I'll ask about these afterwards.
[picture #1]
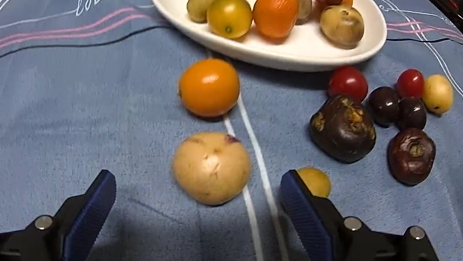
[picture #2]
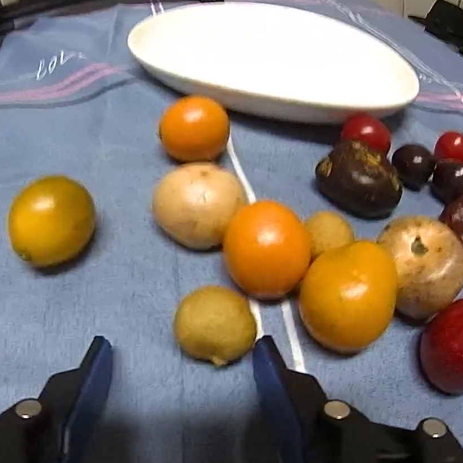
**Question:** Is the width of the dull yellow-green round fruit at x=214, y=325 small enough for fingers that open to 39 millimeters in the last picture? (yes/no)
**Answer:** yes

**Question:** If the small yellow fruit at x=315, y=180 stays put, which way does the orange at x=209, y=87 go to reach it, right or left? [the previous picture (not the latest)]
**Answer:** right

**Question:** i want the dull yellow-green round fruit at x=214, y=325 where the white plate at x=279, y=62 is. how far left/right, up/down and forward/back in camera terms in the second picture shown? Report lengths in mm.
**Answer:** 80 millimeters to the right, then 199 millimeters up, then 162 millimeters forward

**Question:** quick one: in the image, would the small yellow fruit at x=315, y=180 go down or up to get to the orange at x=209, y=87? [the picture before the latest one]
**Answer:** up

